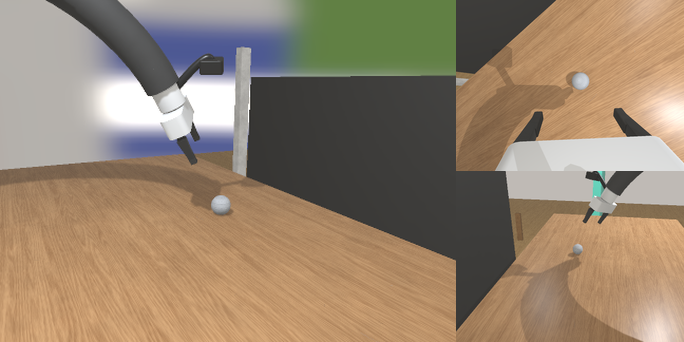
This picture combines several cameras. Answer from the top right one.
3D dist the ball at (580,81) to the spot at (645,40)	16.5 cm.
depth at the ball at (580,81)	23.8 cm.
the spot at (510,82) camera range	33.5 cm.
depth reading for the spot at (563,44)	29.4 cm.
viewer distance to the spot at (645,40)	24.4 cm.
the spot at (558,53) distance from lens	29.7 cm.
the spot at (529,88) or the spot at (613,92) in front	The spot at (613,92).
